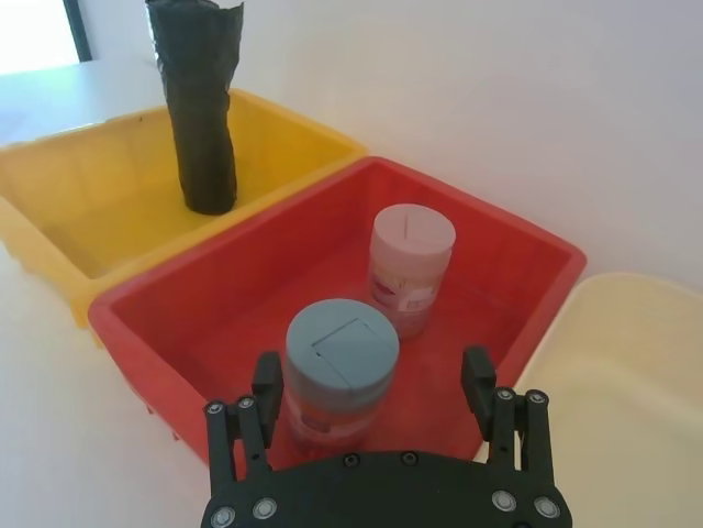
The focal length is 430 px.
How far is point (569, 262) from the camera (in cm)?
28.1
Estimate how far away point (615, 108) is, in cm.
28.3
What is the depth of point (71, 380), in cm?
25.4
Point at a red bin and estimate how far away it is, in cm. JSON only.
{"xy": [224, 288], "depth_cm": 27.2}
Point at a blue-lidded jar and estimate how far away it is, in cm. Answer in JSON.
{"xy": [341, 353], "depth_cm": 18.6}
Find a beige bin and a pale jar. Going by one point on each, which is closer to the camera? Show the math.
Beige bin: pixel (622, 330), depth ≈ 27.4 cm
Pale jar: pixel (412, 259), depth ≈ 24.7 cm
Compare the depths: 24.7 < 27.4
Closer to the camera: pale jar
